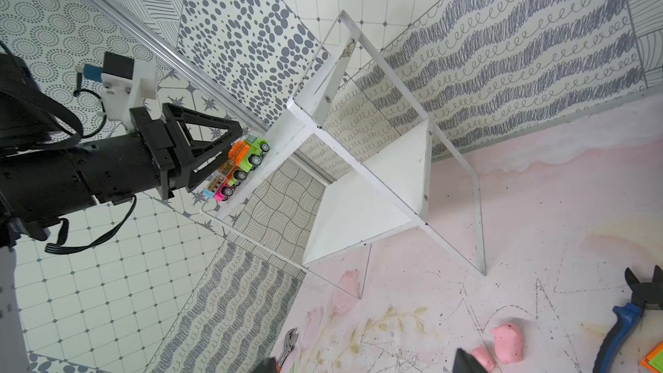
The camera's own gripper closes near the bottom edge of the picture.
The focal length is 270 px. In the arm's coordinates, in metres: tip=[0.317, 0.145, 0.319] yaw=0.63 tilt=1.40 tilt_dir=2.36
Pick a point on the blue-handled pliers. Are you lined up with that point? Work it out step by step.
Blue-handled pliers: at (647, 293)
Going straight down, the gripper lands: below the picture
Error right in the picture ≈ 0.121 m
Error up in the picture ≈ 0.121 m
Picture right, in the arm's axes = (cos(yaw), sin(yaw)) = (cos(0.63), sin(0.63)) = (0.808, 0.589)
Picture up, in the arm's axes = (-sin(yaw), cos(yaw)) = (-0.589, 0.808)
Move = error right × picture right + error up × picture up = 0.121 × (0.808, 0.589) + 0.121 × (-0.589, 0.808) = (0.026, 0.169) m
Target = tip + move = (0.317, 0.145) + (0.026, 0.169) = (0.343, 0.314) m
Length of the move = √(0.026² + 0.169²) = 0.171 m
Lined up (within 0.02 m)? 0.171 ≥ 0.02, so no
